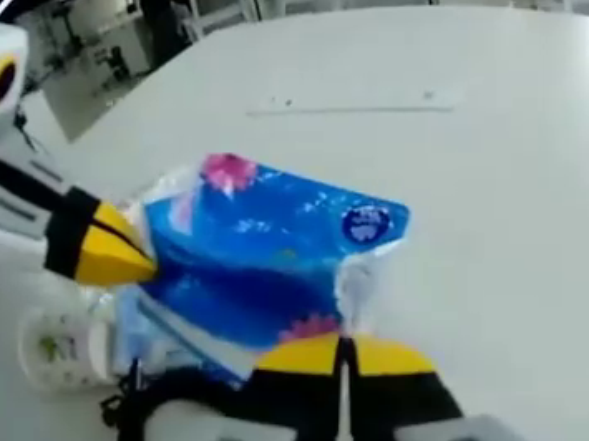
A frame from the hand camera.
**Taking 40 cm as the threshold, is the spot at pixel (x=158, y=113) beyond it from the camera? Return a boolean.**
True

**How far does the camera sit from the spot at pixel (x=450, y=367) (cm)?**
About 19 cm.

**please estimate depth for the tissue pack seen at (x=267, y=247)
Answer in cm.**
About 17 cm.

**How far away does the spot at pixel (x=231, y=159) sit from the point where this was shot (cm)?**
About 21 cm.

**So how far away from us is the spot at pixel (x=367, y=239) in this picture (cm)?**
About 15 cm.

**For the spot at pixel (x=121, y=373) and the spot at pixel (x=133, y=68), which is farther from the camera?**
The spot at pixel (x=133, y=68).

